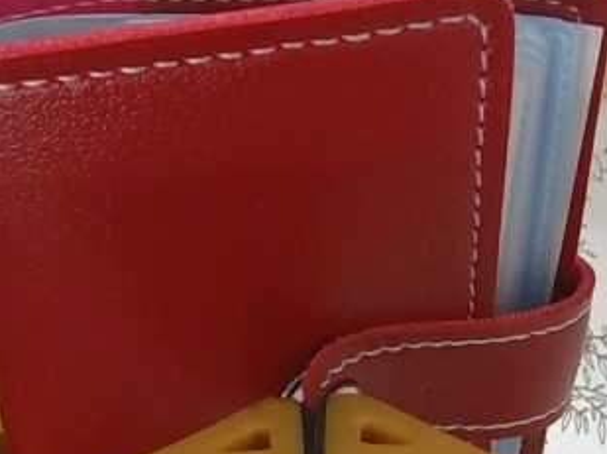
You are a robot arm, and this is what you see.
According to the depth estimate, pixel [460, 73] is 7.5 cm from the camera.
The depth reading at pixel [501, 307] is 10.1 cm.
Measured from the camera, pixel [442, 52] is 7.3 cm away.
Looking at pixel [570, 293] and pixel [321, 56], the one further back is pixel [570, 293].
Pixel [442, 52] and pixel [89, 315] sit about 4.8 cm from each other.
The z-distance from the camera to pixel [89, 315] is 8.8 cm.
